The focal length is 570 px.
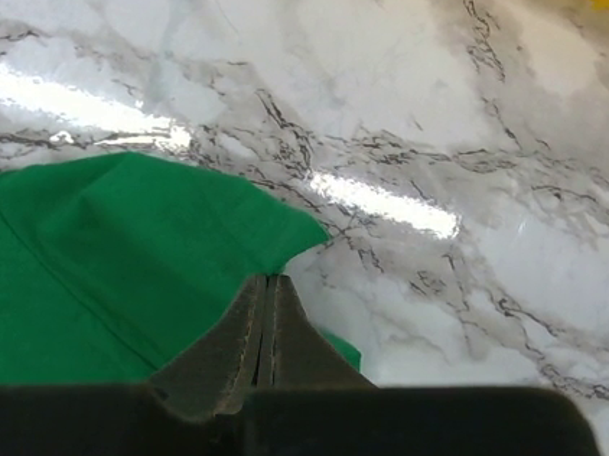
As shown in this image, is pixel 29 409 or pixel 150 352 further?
pixel 150 352

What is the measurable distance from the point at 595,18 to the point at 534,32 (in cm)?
2.9

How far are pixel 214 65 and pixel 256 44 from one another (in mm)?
21

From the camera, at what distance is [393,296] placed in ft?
0.853

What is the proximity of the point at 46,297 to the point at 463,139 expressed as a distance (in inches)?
7.98

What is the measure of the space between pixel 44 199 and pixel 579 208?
0.244 metres

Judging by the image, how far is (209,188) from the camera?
0.256m

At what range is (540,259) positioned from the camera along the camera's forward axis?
0.857ft

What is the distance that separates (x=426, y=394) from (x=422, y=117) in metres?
0.237

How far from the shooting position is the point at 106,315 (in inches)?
9.99

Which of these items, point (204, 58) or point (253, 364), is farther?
point (204, 58)

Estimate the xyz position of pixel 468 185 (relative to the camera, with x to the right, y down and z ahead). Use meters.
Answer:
(0.075, -0.019, 0.260)

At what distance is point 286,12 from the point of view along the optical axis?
255 mm

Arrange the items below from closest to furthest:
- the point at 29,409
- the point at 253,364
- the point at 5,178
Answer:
the point at 29,409, the point at 253,364, the point at 5,178

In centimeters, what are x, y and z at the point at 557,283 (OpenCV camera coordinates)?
(11.6, 2.5, 26.2)

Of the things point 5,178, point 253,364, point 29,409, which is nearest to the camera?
point 29,409

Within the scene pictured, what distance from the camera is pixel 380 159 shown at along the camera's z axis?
258 millimetres

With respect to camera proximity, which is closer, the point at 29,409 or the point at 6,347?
the point at 29,409

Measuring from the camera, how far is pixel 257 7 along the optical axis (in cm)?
25.5

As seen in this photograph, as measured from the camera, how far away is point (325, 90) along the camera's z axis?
0.842 feet

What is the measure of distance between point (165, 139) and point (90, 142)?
0.113 feet

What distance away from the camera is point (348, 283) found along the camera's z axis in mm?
259

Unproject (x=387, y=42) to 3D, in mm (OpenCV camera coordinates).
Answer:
(38, -85, 257)
